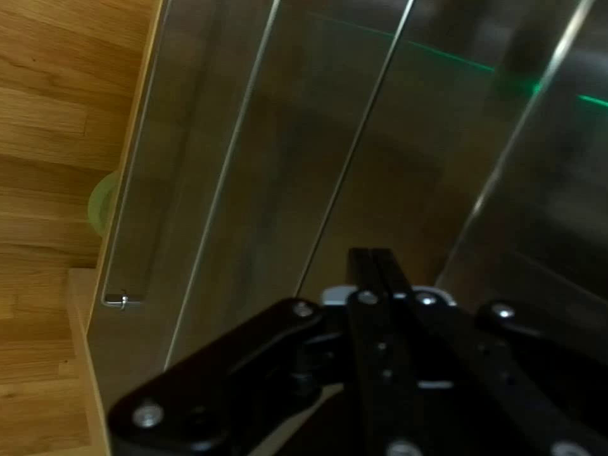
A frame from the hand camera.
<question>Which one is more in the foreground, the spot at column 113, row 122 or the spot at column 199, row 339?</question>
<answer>spot at column 199, row 339</answer>
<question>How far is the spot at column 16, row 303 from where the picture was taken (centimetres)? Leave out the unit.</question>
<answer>89.9</answer>
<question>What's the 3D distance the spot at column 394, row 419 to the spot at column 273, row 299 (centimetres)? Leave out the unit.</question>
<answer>24.3</answer>
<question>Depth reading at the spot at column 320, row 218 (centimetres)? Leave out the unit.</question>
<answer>28.1</answer>
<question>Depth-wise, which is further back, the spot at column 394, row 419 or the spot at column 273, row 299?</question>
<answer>spot at column 273, row 299</answer>
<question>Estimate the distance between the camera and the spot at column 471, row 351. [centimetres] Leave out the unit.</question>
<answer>9.8</answer>
